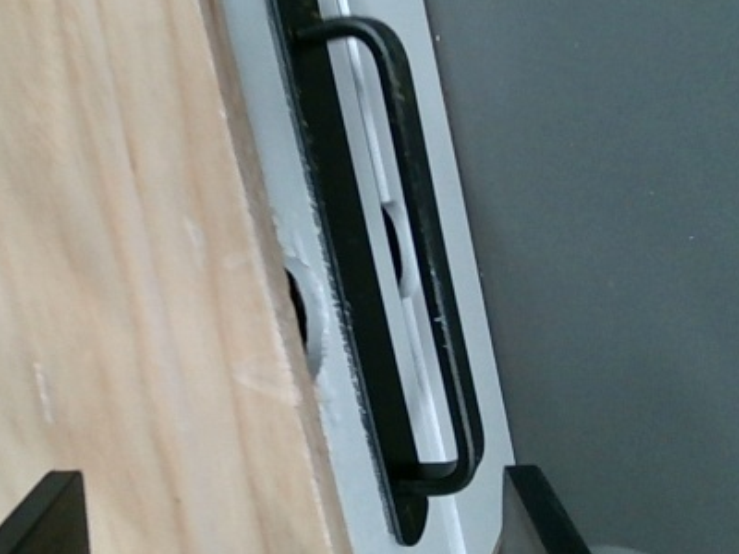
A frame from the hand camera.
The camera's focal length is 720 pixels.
fingers to the handle located at [305, 34] forward along the gripper's pointing direction (centimeters) = 7.3
